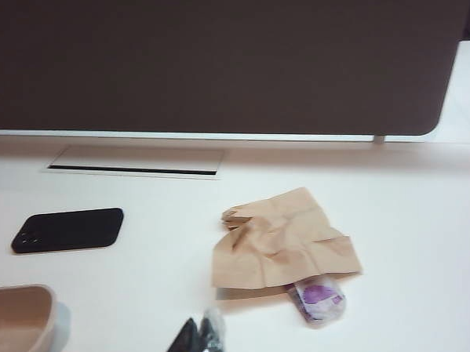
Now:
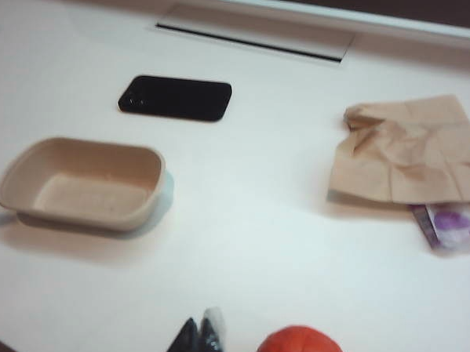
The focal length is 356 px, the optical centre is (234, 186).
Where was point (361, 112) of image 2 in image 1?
[234, 213]
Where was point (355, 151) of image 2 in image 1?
[234, 248]
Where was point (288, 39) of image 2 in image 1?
[171, 162]
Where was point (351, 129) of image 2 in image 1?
[230, 229]
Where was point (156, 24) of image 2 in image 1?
[49, 166]
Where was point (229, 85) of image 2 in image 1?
[120, 210]
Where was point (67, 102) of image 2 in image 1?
out of view
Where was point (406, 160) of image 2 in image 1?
[273, 248]
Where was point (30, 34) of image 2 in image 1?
out of view
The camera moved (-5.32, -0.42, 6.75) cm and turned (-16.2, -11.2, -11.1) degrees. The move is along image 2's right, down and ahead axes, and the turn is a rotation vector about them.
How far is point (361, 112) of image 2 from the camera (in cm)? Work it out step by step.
Same point in image 1: (234, 213)
Lens distortion: small
Corrected for the turn = (234, 213) rotated by (16.2, 11.2, 11.1) degrees = (310, 118)
Parallax in x = 310 - 361 = -51 px
Pixels from centre = 310 - 234 = 76 px
Depth = (focal length * move right - pixels from centre * move ahead) / parallax = (356 * (-5.32) - 76 * 6.75) / (-51) = (-1893.92 - 513) / (-51) = -2406.92 / (-51) = 47.2 cm
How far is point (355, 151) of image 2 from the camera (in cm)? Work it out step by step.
Same point in image 1: (234, 248)
Lens distortion: small
Corrected for the turn = (234, 248) rotated by (16.2, 11.2, 11.1) degrees = (302, 153)
Parallax in x = 302 - 355 = -53 px
Pixels from centre = 302 - 234 = 68 px
Depth = (focal length * move right - pixels from centre * move ahead) / parallax = (356 * (-5.32) - 68 * 6.75) / (-53) = (-1893.92 - 459) / (-53) = -2352.92 / (-53) = 44.4 cm
